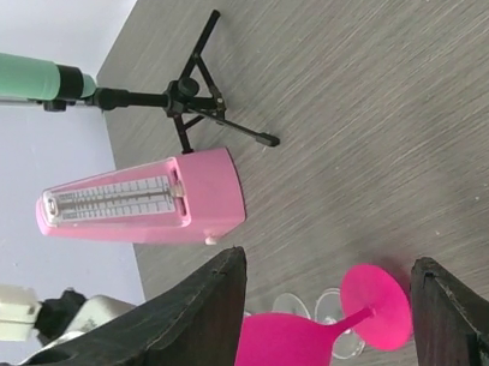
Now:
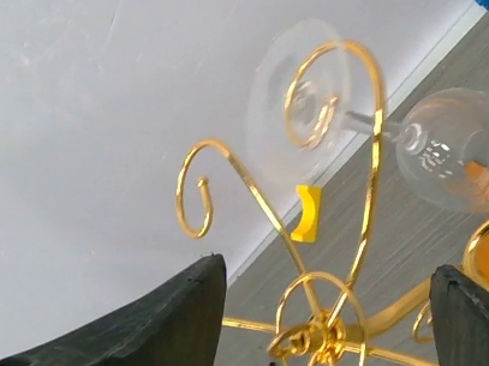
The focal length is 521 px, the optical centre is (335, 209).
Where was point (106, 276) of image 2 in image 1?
out of view
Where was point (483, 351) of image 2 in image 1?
on the gripper
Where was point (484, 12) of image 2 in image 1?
out of view
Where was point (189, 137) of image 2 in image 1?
out of view
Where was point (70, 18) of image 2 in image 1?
out of view
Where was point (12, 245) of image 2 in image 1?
out of view
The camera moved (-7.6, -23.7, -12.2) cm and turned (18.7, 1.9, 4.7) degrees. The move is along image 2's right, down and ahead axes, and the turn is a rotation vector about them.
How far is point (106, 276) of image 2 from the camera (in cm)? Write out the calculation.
Match in image 1: out of view, so can't triangulate
Depth by eye ≈ 73.4 cm
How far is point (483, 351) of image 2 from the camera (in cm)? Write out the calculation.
Match in image 1: it moves with the camera, so can't triangulate
Depth by eye ≈ 9.5 cm
